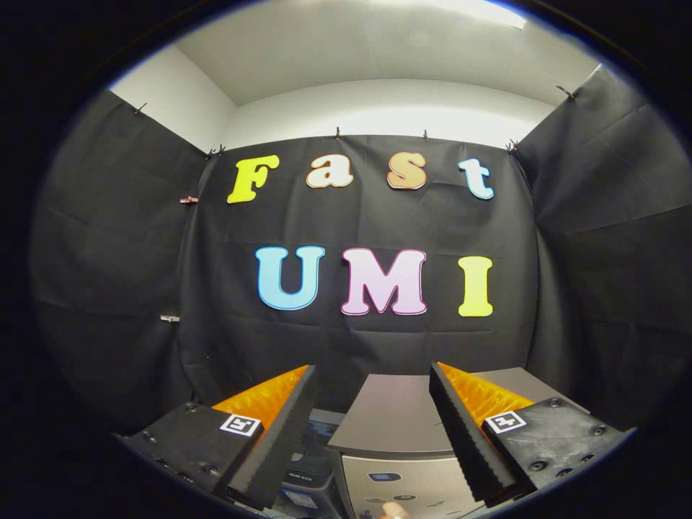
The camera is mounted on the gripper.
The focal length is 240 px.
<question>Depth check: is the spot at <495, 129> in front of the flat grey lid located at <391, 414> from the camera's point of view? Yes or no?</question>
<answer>no</answer>
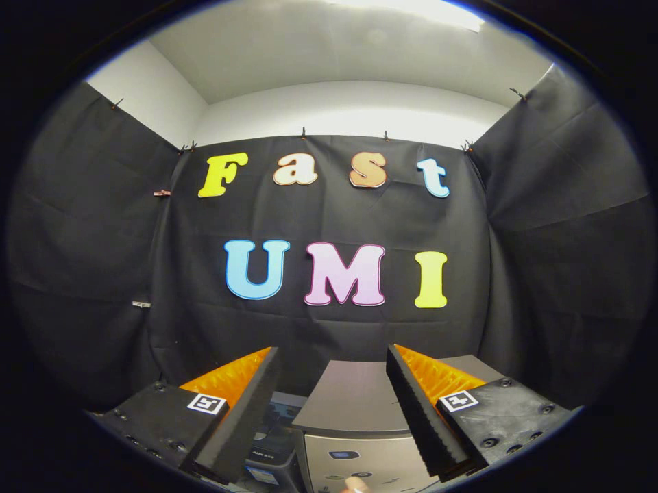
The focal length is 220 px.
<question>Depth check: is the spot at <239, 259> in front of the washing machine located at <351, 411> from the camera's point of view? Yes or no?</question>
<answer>no</answer>
